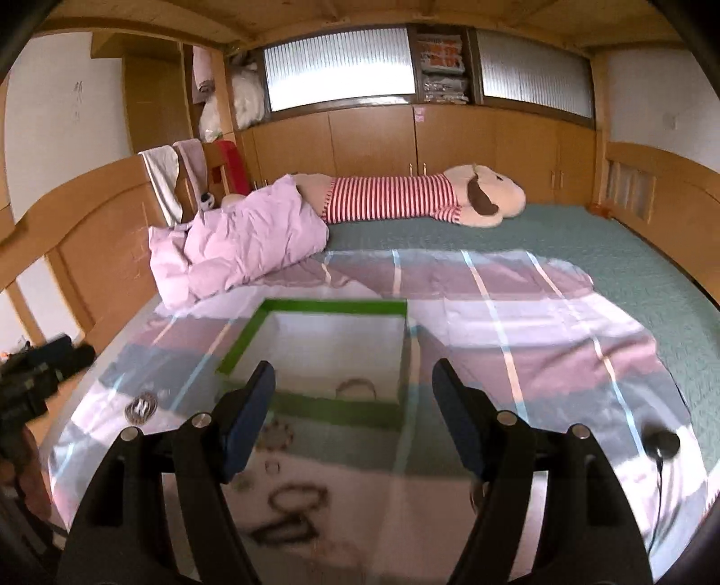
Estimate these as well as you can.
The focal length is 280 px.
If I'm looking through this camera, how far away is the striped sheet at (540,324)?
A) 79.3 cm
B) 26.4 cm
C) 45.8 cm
C
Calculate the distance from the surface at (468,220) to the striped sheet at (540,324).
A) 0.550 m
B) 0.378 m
A
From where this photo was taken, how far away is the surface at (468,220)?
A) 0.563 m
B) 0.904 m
B
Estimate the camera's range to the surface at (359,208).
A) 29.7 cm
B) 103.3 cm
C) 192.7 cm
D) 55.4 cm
B
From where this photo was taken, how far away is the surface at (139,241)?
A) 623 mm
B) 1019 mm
A
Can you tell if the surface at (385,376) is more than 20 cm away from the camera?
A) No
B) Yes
B
